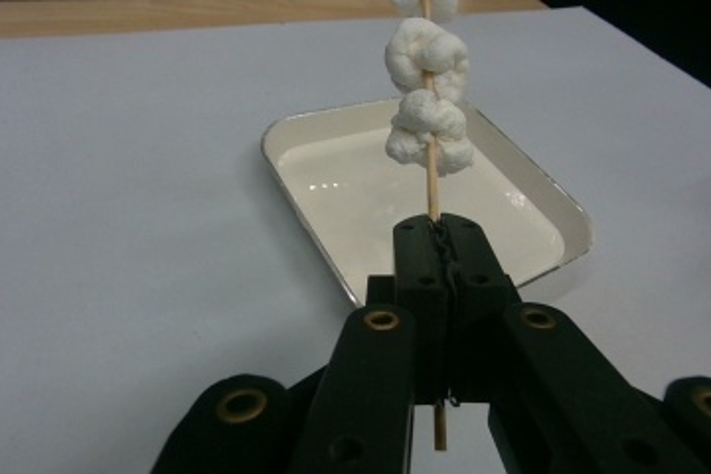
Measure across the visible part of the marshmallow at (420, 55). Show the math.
Physical size ≈ 2.1 cm
Edge pixels: (385, 49), (467, 65)
Apparent size = √((467 − 385)² + (65 − 49)²) = 84 px
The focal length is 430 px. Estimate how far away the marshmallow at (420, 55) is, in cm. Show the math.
Depth = focal length × physical size ÷ apparent size = 430 × 2.1 ÷ 84 = 10.8 cm
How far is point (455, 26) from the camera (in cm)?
42.4
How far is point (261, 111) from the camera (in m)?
0.276
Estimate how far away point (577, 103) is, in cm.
37.1
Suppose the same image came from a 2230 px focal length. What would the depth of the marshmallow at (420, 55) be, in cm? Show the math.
Depth = focal length × physical size ÷ apparent size = 2230 × 2.1 ÷ 84 = 55.8 cm
